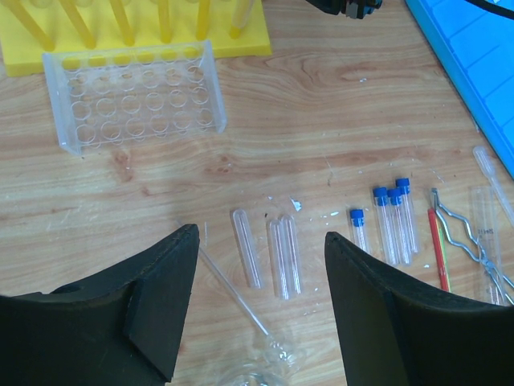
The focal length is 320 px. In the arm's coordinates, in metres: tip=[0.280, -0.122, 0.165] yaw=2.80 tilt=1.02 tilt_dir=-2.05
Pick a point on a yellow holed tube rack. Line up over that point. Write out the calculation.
Yellow holed tube rack: at (36, 27)
Where the gripper would land: (225, 235)
Offset right in the picture ≈ -0.154 m
Offset up in the picture ≈ 0.151 m
Picture right, in the arm's axes = (cos(yaw), sin(yaw)) = (cos(2.80), sin(2.80)) = (-0.942, 0.335)
Picture up, in the arm's axes = (-sin(yaw), cos(yaw)) = (-0.335, -0.942)
Move = offset right × picture right + offset up × picture up = -0.154 × (-0.942, 0.335) + 0.151 × (-0.335, -0.942) = (0.094, -0.194) m
New position = tip + move = (0.280, -0.122) + (0.094, -0.194) = (0.374, -0.316) m
Distance to move = √(0.094² + (-0.194)²) = 0.216 m
Lined up already (within 0.02 m)? 0.216 ≥ 0.02, so no
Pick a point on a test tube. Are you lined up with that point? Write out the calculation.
Test tube: at (402, 182)
Where the gripper would land: (225, 235)
Offset right in the picture ≈ 0.189 m
Offset up in the picture ≈ 0.061 m
Picture right, in the arm's axes = (cos(yaw), sin(yaw)) = (cos(2.80), sin(2.80)) = (-0.942, 0.335)
Picture up, in the arm's axes = (-sin(yaw), cos(yaw)) = (-0.335, -0.942)
Move = offset right × picture right + offset up × picture up = 0.189 × (-0.942, 0.335) + 0.061 × (-0.335, -0.942) = (-0.198, 0.006) m
New position = tip + move = (0.280, -0.122) + (-0.198, 0.006) = (0.082, -0.116) m
Distance to move = √((-0.198)² + 0.006²) = 0.198 m
Lined up (within 0.02 m)? 0.198 ≥ 0.02, so no
